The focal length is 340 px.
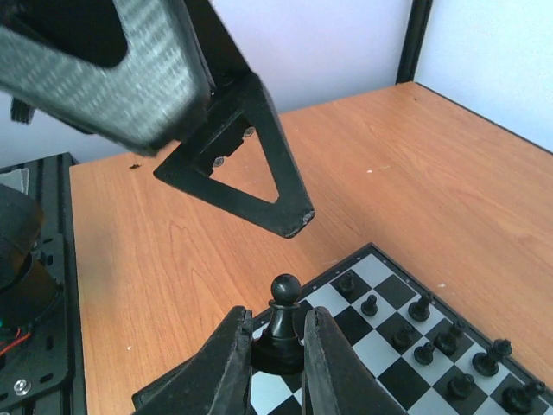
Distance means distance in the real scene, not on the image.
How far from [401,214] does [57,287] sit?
41.5cm

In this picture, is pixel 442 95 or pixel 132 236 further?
pixel 442 95

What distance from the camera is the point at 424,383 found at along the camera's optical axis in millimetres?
279

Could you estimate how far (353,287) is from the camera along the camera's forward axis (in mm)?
345

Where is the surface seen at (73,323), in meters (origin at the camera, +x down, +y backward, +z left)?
(0.121, -0.342, 0.207)

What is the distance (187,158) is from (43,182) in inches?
18.76

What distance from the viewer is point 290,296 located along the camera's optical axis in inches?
3.45

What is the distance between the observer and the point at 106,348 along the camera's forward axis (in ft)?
1.058

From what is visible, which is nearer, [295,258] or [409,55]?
[295,258]

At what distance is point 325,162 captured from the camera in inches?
21.00

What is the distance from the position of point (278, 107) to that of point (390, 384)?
0.560 metres

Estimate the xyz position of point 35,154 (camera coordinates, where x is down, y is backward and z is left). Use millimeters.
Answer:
(-85, -550, 395)

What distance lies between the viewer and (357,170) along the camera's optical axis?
517mm

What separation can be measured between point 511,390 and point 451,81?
2.023ft

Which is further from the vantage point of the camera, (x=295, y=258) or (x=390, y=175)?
(x=390, y=175)

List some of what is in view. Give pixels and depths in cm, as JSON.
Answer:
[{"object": "black pawn", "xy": [285, 290], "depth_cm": 8.8}]

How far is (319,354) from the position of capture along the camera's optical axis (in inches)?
2.54

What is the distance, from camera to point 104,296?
0.365m
